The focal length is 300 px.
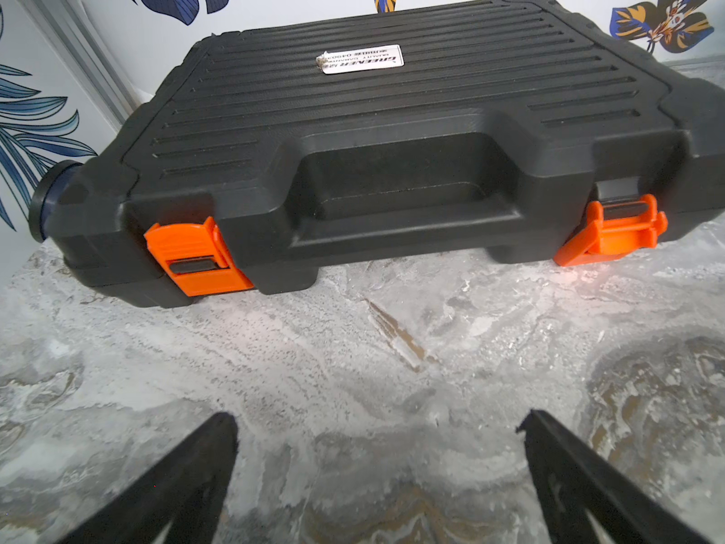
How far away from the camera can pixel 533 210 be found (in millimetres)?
139

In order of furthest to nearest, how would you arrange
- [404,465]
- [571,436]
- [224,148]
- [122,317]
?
[122,317], [224,148], [404,465], [571,436]

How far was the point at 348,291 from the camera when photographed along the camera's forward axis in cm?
19.2

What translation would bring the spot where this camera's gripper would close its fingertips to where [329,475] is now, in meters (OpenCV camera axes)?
(-0.020, 0.037, 0.040)

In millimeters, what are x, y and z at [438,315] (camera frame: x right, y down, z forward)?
(44, 23, 174)

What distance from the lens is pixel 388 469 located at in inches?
5.33

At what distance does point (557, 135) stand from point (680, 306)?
0.386 ft

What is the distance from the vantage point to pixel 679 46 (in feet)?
1.136

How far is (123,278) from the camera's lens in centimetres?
17.1

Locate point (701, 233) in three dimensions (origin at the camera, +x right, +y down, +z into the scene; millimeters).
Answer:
(221, -23, 182)

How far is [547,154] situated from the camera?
135mm

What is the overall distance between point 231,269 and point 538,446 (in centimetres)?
15.3

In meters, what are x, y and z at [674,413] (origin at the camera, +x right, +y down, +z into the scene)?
(0.141, 0.060, 0.132)

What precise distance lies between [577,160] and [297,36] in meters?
0.241

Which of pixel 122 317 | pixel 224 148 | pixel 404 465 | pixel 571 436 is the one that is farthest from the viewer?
pixel 122 317

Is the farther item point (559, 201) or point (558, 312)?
point (558, 312)

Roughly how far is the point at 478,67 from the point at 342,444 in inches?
8.32

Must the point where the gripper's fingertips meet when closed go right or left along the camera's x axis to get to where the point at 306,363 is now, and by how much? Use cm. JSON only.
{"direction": "left", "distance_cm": 3.6}

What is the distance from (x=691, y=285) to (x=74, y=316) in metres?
0.376

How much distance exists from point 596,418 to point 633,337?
0.165 feet

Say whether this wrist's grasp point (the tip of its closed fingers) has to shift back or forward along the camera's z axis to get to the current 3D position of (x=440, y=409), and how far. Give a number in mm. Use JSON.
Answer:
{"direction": "forward", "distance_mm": 49}

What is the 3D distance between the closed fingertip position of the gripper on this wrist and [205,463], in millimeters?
49

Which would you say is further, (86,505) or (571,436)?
(86,505)

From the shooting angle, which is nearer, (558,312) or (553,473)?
(553,473)

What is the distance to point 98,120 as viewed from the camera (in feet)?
1.247

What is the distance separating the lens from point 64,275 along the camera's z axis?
0.761 feet

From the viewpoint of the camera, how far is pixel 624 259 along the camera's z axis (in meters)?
0.179
